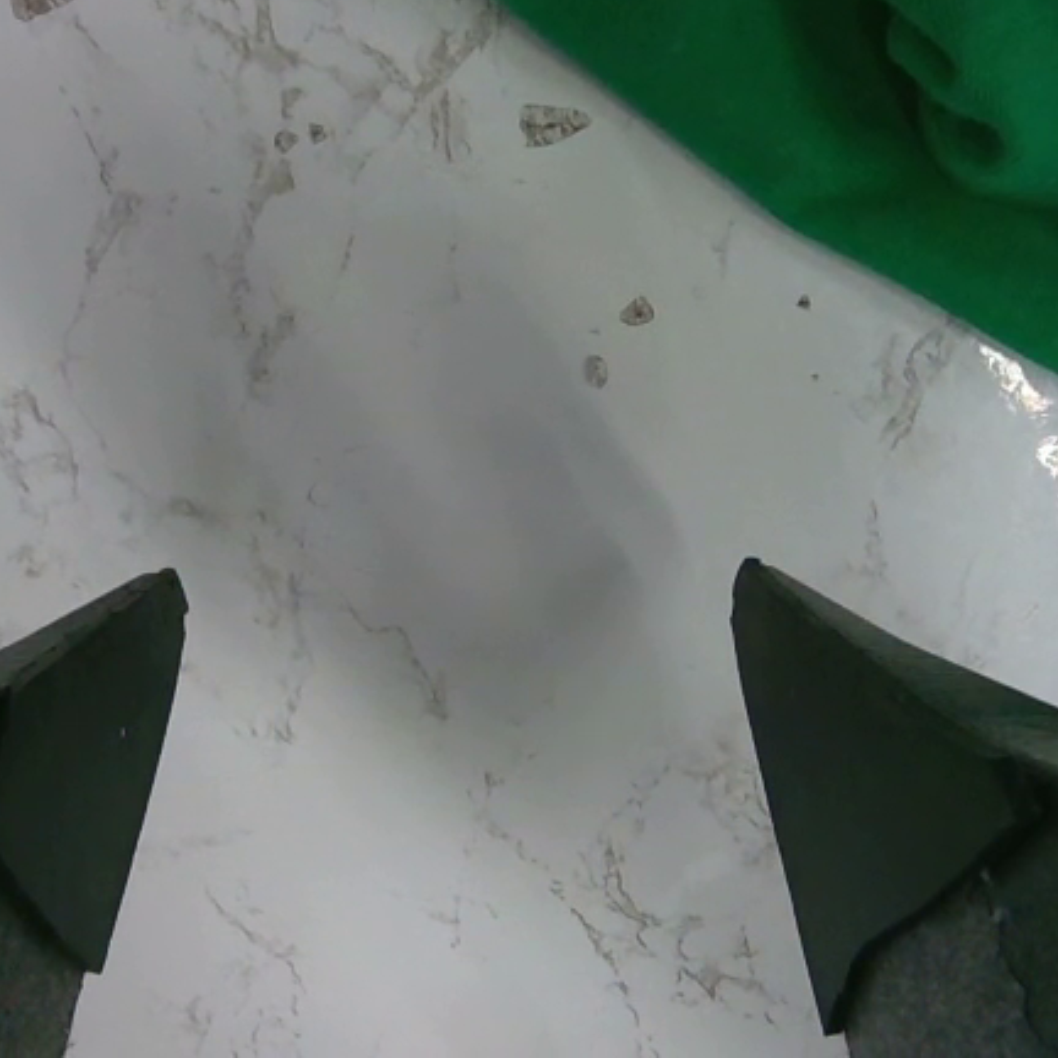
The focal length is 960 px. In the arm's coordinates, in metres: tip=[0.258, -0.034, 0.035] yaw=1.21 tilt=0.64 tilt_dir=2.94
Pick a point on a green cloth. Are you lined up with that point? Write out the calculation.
Green cloth: at (971, 79)
Going straight down, the gripper lands at: (472, 539)
Gap right in the picture ≈ 0.067 m
Gap up in the picture ≈ 0.072 m
Picture right, in the arm's axes = (cos(yaw), sin(yaw)) = (cos(1.21), sin(1.21)) = (0.353, 0.936)
Picture up, in the arm's axes = (-sin(yaw), cos(yaw)) = (-0.936, 0.353)
Move = gap right × picture right + gap up × picture up = 0.067 × (0.353, 0.936) + 0.072 × (-0.936, 0.353) = (-0.044, 0.088) m
New position = tip + move = (0.258, -0.034) + (-0.044, 0.088) = (0.214, 0.054) m
Distance to move = √((-0.044)² + 0.088²) = 0.098 m
Lined up (within 0.02 m)? 0.098 ≥ 0.02, so no
